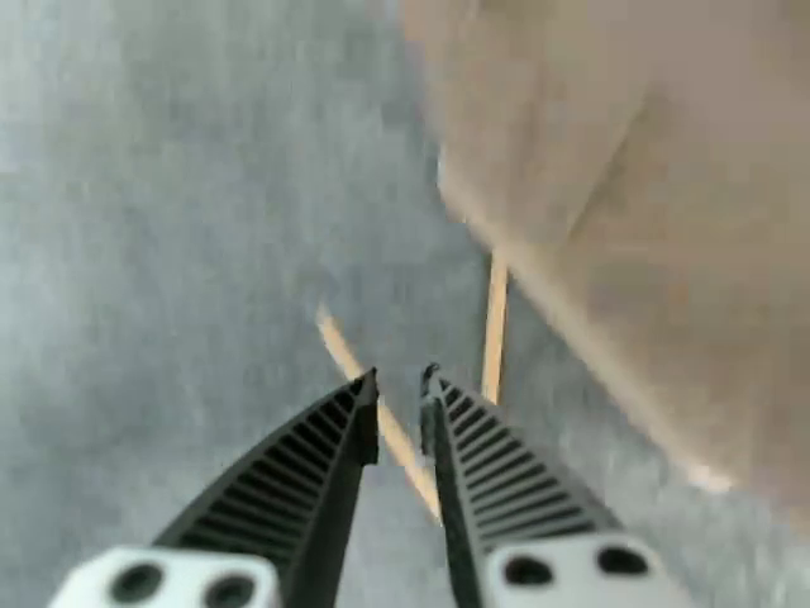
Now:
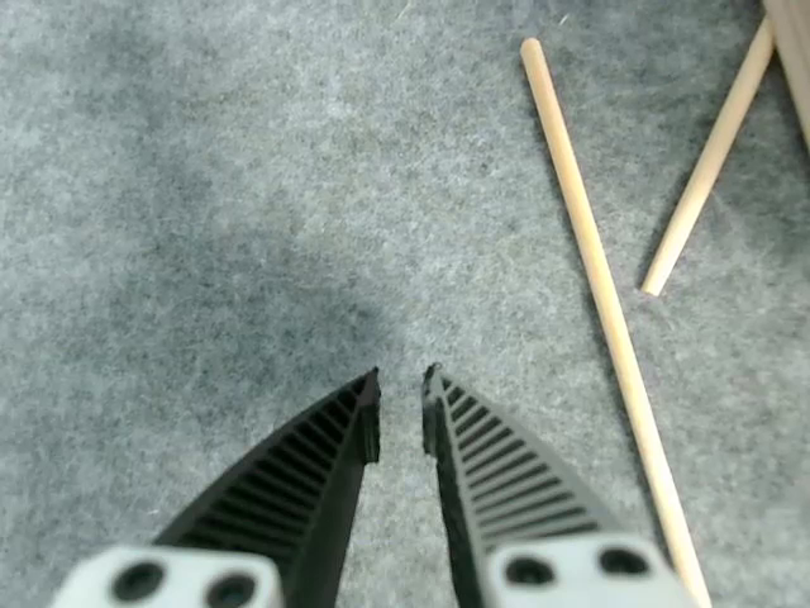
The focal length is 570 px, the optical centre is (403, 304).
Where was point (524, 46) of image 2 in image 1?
[322, 341]
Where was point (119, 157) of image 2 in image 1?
[55, 509]
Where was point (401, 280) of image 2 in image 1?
hidden
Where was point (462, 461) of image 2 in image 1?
on the gripper
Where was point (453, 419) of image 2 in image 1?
on the gripper
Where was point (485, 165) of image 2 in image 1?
hidden
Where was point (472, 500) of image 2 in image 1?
on the gripper
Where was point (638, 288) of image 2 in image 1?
hidden
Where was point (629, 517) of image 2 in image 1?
out of view
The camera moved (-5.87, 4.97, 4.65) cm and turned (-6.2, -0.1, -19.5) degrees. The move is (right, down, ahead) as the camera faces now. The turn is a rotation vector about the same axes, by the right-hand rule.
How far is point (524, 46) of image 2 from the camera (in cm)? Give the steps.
Same point in image 1: (322, 341)
Lens distortion: small
With the camera's turn undone = (322, 341) rotated by (6.2, 0.1, 19.5) degrees = (326, 251)
Parallax in y = 251 − 46 = 205 px
Pixels from centre = 251 − 304 = -53 px
Depth = (focal length × move down − pixels from centre × move ahead) / parallax = (570 × 4.97 − (-53) × 4.65) / 205 = (2832.9 − (-246.45)) / 205 = 3079.35 / 205 = 15.0 cm
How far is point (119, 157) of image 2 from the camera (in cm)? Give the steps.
Same point in image 1: (55, 509)
Lens distortion: small
With the camera's turn undone = (55, 509) rotated by (6.2, 0.1, 19.5) degrees = (26, 320)
Parallax in y = 320 − 157 = 163 px
Pixels from centre = 320 − 304 = 16 px
Depth = (focal length × move down − pixels from centre × move ahead) / parallax = (570 × 4.97 − 16 × 4.65) / 163 = (2832.9 − 74.4) / 163 = 2758.5 / 163 = 16.9 cm
